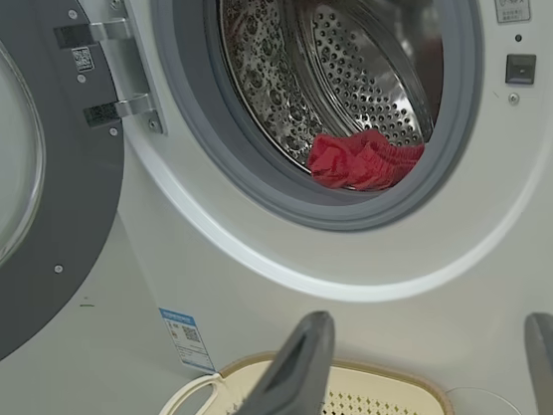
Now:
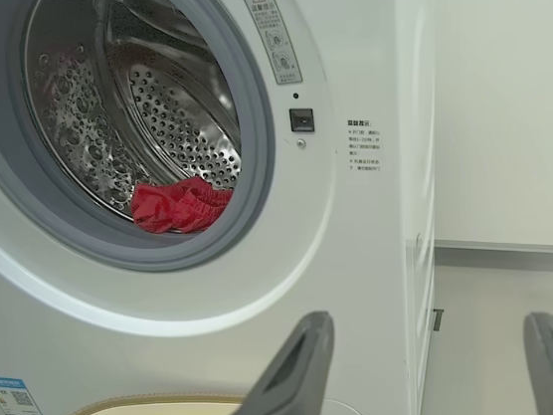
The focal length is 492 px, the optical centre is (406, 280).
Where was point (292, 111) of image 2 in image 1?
[510, 58]
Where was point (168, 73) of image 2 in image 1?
[352, 15]
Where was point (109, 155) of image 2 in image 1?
[287, 101]
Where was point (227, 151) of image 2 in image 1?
[400, 103]
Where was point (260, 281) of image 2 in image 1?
[436, 253]
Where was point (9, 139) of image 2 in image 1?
[201, 78]
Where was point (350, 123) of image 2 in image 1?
out of view
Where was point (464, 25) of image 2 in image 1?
out of view
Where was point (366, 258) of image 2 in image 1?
out of view
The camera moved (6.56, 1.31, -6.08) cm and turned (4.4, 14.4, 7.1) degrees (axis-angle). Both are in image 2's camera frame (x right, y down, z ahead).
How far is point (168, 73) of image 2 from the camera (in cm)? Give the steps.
In image 1: (352, 15)
Lens distortion: small
With the camera's turn undone = (352, 15) rotated by (-4.4, -14.4, -7.1) degrees = (193, 62)
Disparity in x = 193 − 168 = 25 px
Pixels from centre = 193 − 406 = -213 px
Depth = (focal length × move right − pixels from centre × move ahead) ÷ disparity = (492 × 6.56 − (-213) × (-6.08)) ÷ 25 = (3227.52 − 1295.04) ÷ 25 = 1932.48 ÷ 25 = 77.3 cm
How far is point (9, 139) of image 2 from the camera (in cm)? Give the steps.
In image 1: (201, 78)
Lens distortion: too large to triangulate
Depth by eye ≈ 49.0 cm
